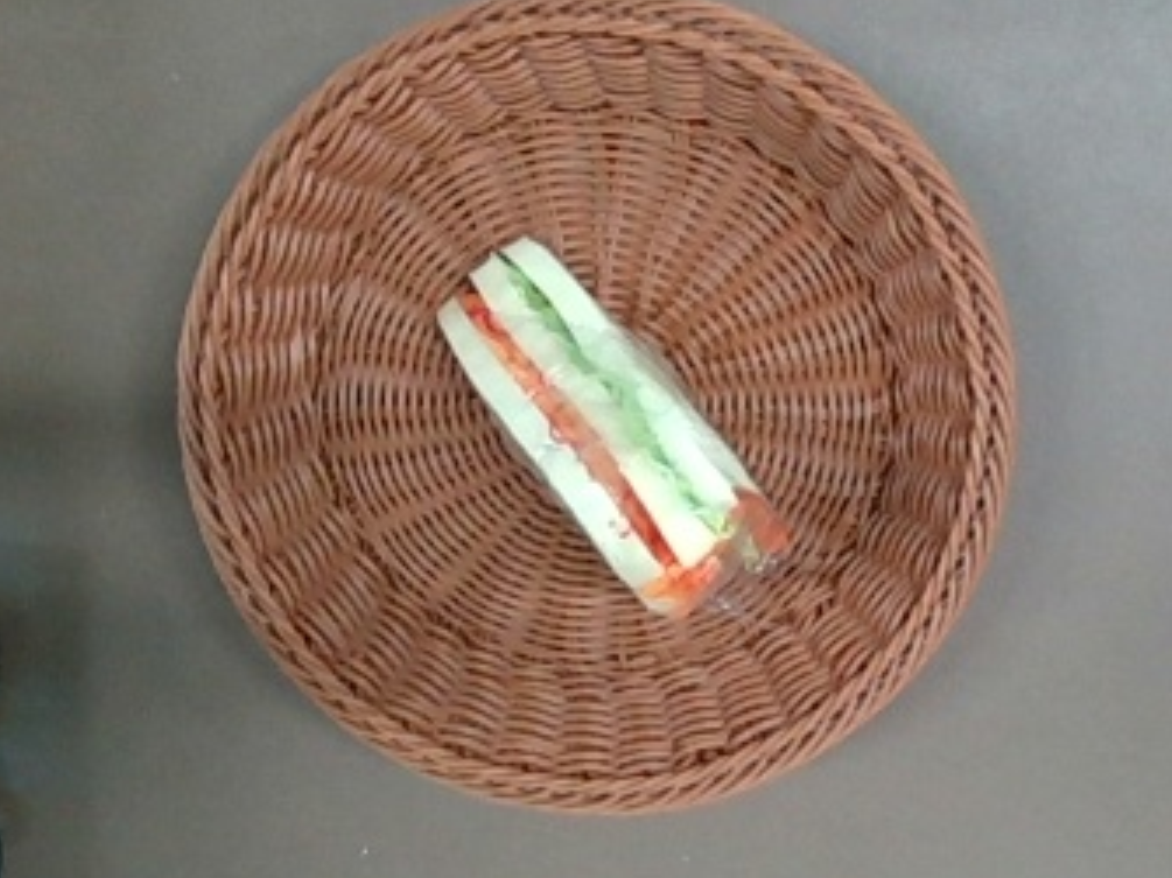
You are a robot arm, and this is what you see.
### Teleop here, how wide is the sandwich at (610, 435) so I can set the jaws?
5.4 cm

### Find the distance between the sandwich at (610, 435) and the camera.
43.5 cm

### what is distance between the basket at (323, 620) and the sandwich at (610, 435)
14.7 cm

